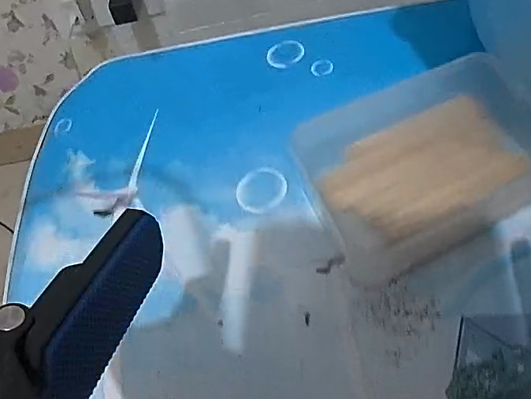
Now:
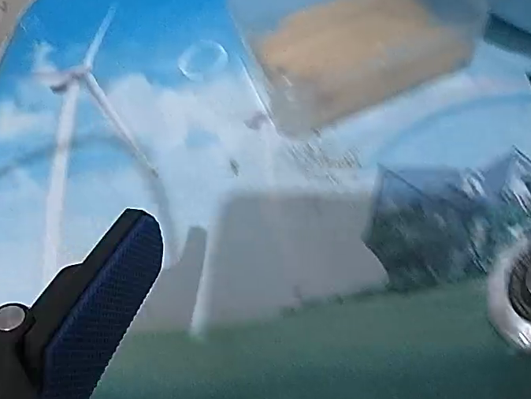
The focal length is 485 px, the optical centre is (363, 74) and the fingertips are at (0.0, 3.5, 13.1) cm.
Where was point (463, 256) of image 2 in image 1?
out of view
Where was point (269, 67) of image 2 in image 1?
[336, 207]
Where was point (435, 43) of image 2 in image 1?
[512, 174]
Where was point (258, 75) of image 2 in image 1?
[325, 214]
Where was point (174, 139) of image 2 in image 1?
[237, 284]
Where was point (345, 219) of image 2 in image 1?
[425, 372]
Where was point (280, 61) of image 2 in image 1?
[348, 201]
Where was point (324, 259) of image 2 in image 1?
out of view
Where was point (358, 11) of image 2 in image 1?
[428, 138]
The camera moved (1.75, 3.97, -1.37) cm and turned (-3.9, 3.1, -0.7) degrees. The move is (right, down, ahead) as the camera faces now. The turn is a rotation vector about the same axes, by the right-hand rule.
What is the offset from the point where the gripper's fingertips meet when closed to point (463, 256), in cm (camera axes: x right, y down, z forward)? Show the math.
In image 1: out of view, so can't triangulate
Depth ≈ 14.5 cm
Right of the camera ≈ 3.2 cm
Down from the camera ≈ 5.8 cm
From the fingertips = (right, down, depth) − fingertips = (3.2, 5.8, 14.5) − (0.0, 3.5, 13.1) = (3.2, 2.3, 1.4) cm
Between the fingers? no
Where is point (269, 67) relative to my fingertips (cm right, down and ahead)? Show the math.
In image 1: (336, 207)
Lens distortion: small
With the camera's turn undone = (336, 207) rotated by (3.9, -3.1, 0.7) degrees = (309, 172)
Parallax in y = 172 − 67 = 105 px
Pixels from centre = 172 − 74 = 98 px
Depth = (focal length × move down − pixels from centre × move ahead) / parallax = (485 × 3.97 − 98 × (-1.37)) / 105 = (1925.45 − (-134.26)) / 105 = 2059.71 / 105 = 19.6 cm
Right of the camera = (x − centre x) × depth / focal length = (269 − 363) × 19.6 / 485 = -3.8 cm
Down from the camera = (y − centre y) × depth / focal length = (67 − 74) × 19.6 / 485 = -0.3 cm
From the fingertips = (right, down, depth) − fingertips = (-3.8, -0.3, 19.6) − (0.0, 3.5, 13.1) = (-3.8, -3.8, 6.5) cm
Between the fingers? no
